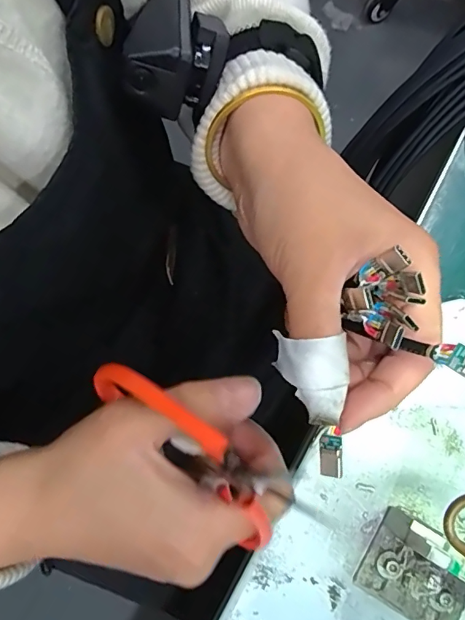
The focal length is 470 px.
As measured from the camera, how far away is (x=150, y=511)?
0.168 meters

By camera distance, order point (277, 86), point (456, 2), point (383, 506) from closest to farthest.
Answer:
point (277, 86) < point (383, 506) < point (456, 2)

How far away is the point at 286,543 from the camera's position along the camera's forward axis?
220 mm

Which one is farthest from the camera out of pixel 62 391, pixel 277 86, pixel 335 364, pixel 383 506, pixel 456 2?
pixel 456 2

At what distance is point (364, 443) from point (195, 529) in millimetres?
101

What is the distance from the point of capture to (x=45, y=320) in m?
0.235

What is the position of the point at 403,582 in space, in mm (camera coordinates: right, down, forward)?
(80, 127, 207)

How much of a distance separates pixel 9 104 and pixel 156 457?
0.133 m

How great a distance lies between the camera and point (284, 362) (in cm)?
17.0

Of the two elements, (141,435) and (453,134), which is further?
(453,134)

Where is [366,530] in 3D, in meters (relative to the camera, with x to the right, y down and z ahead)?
(0.065, 0.107, 0.219)

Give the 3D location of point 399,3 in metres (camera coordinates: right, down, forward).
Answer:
(0.435, -0.789, 1.199)

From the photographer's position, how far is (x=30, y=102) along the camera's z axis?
171mm

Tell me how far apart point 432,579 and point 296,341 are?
0.141 metres

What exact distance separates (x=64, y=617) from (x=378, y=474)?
106.1cm

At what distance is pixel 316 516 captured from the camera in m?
0.222

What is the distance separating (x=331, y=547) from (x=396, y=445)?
5.9 centimetres

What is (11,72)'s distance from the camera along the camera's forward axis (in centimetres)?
16.3

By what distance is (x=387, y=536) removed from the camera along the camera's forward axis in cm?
21.5

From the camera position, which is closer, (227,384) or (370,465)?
(227,384)

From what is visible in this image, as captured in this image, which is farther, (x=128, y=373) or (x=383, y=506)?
(x=383, y=506)

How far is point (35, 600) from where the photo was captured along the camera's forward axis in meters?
1.012

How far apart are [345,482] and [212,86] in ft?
0.656
